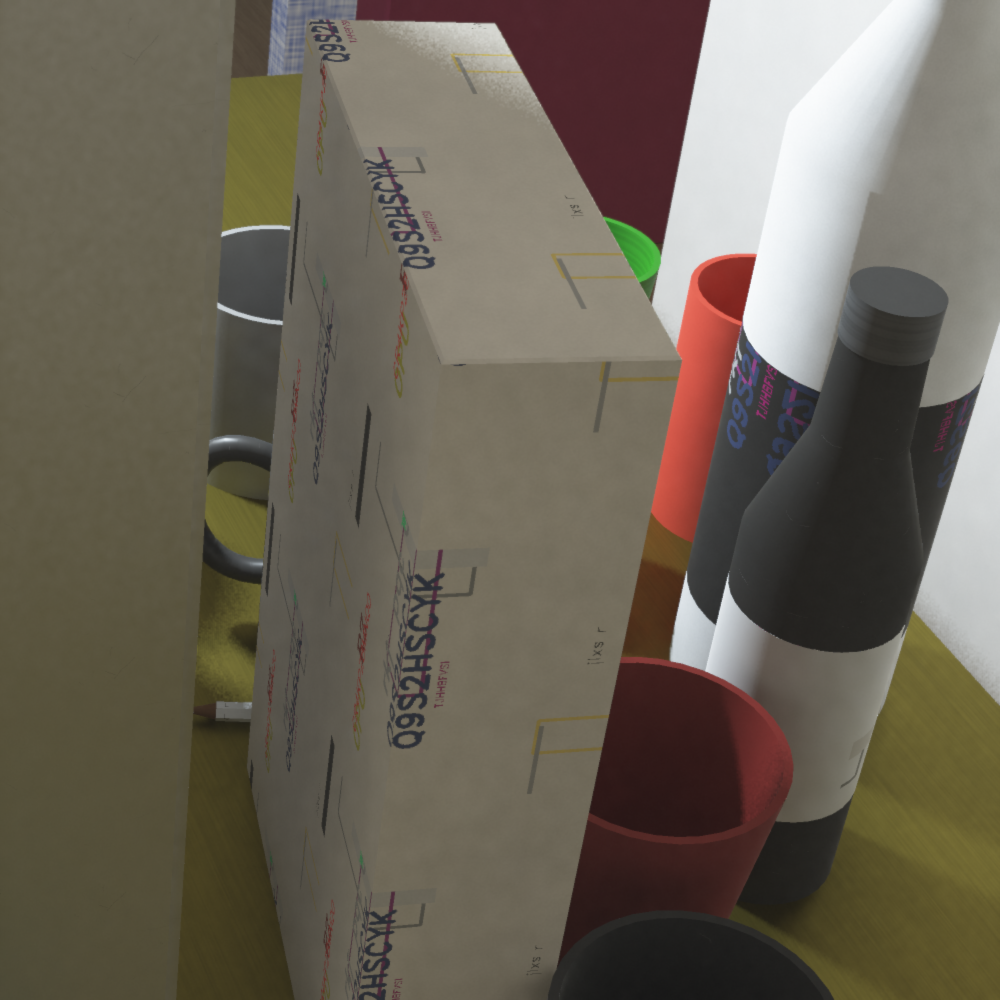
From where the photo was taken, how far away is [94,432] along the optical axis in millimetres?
477

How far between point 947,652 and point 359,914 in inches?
14.96

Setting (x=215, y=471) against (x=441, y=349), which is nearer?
(x=441, y=349)

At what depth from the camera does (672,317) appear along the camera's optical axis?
147.5cm

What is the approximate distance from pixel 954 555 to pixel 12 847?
2.558ft

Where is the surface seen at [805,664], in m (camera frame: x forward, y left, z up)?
(0.692, -0.098, -0.053)

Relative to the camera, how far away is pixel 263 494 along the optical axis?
91.1 cm

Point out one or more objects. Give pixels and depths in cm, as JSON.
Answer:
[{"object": "bottle", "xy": [833, 571], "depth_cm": 67.3}]

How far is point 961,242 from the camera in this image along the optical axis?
0.703 meters

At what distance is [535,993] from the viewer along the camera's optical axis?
60.4 centimetres

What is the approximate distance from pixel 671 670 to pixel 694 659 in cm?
13.4

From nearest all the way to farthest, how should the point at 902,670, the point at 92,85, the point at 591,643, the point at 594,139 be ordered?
the point at 92,85 → the point at 591,643 → the point at 902,670 → the point at 594,139

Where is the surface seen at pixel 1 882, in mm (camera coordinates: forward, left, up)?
(550, 127, -98)

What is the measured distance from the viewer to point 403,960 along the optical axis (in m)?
0.583

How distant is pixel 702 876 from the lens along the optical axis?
0.647m

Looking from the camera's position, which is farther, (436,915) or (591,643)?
(436,915)

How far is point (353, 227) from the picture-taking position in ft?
1.831

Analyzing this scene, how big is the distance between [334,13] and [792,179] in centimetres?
191.2
